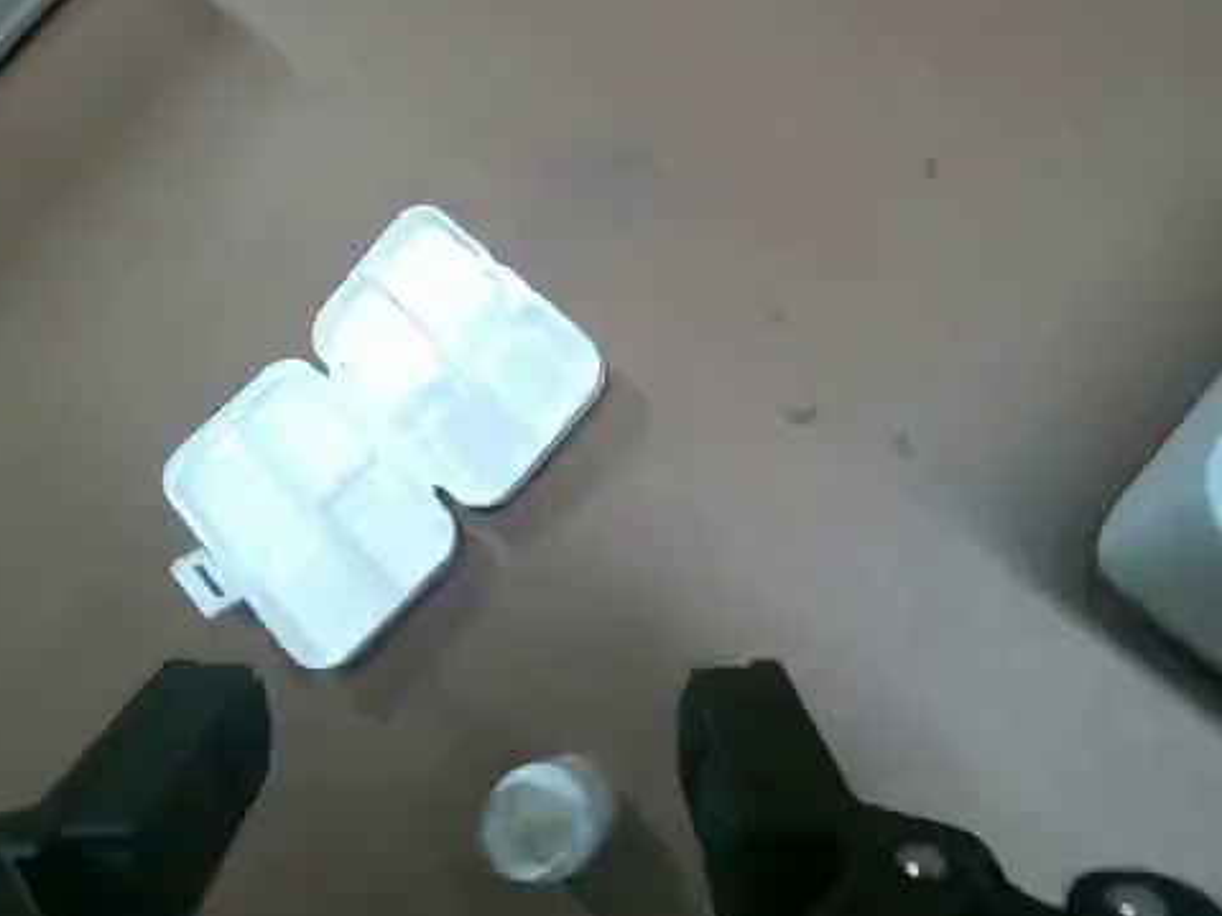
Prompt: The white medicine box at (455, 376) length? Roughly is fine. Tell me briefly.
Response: Around 163 mm, longest side.

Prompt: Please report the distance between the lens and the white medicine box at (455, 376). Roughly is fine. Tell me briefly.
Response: 366 mm, roughly.

